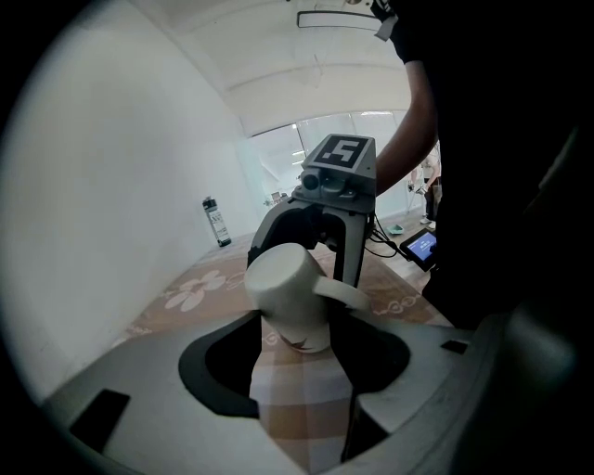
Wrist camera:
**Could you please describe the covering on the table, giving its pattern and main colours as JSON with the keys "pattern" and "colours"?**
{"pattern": "checks and flowers", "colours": ["brown", "white"]}

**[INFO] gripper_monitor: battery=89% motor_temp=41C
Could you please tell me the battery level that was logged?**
The logged battery level was 89%.

**depth from camera for point column 173, row 203
Roughly is fine. Reply in plain English.**
48 cm from the camera.

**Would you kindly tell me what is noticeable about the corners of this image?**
The corners are dark, as is common with a wide fisheye lens.

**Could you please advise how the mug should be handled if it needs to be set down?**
Please keep a steady, gentle grip on the mug and lower it slowly onto its base before letting go.

